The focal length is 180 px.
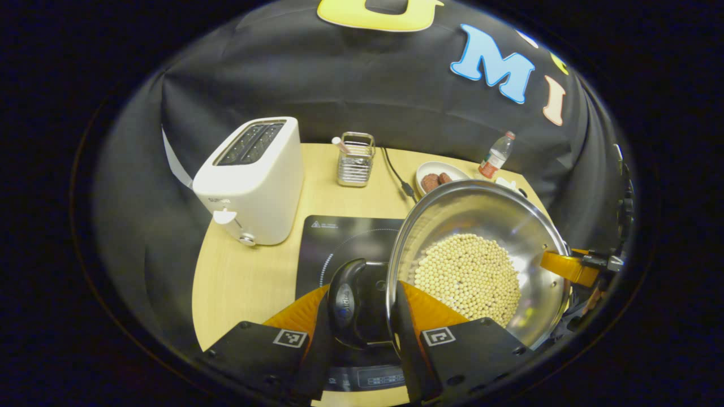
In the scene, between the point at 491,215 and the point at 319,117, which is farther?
the point at 319,117

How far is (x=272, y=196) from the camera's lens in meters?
0.229

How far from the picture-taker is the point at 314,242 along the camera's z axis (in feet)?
0.915

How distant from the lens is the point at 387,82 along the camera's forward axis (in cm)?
37.7

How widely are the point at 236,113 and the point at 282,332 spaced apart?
60.3 cm

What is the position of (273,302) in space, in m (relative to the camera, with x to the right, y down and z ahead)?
(-0.146, 0.186, 0.237)

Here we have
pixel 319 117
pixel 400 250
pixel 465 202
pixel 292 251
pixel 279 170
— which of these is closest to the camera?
pixel 400 250

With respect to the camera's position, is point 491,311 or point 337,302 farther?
point 491,311

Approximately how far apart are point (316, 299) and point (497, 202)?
25.8 cm

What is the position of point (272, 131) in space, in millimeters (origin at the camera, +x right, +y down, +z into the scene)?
(-161, -151, 276)

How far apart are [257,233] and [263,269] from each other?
0.264ft

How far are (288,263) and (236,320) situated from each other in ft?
0.562

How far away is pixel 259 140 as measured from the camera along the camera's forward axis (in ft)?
0.838

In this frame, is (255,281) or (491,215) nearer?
(491,215)

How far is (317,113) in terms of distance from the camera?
44.5cm

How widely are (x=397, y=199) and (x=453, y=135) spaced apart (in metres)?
0.367

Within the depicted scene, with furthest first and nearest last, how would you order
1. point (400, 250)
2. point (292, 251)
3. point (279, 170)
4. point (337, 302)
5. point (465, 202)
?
point (292, 251) → point (279, 170) → point (465, 202) → point (400, 250) → point (337, 302)

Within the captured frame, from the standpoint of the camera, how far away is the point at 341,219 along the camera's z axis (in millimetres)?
314

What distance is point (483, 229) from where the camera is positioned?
0.737ft

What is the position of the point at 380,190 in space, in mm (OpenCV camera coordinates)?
(49, -41, 446)

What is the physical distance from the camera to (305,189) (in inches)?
16.30

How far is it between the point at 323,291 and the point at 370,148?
39.2 cm

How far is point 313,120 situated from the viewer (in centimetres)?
46.5
